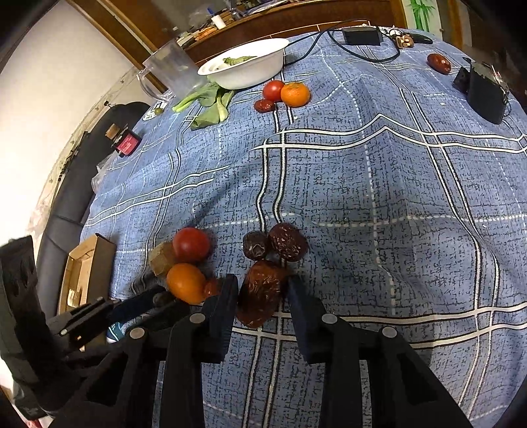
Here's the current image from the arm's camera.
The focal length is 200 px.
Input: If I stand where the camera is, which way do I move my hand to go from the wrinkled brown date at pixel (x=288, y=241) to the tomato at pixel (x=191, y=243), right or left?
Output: Left.
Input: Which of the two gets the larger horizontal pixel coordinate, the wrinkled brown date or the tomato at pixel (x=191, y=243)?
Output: The wrinkled brown date.
